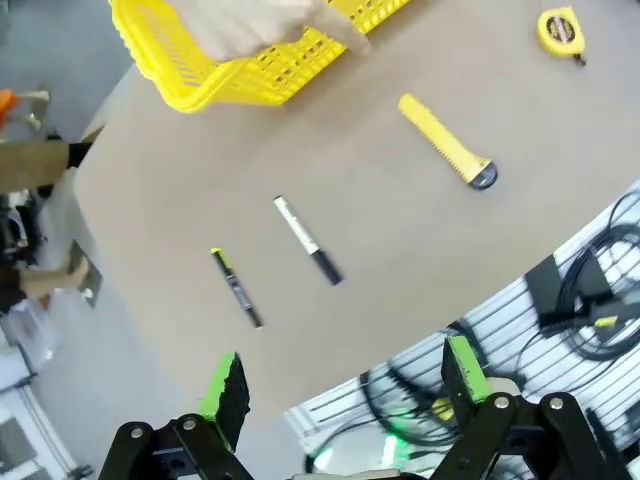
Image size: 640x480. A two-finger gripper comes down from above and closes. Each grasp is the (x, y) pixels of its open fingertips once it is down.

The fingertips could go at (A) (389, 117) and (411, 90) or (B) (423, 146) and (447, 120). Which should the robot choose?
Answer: B

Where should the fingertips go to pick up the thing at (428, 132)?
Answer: [[433, 159], [458, 128]]

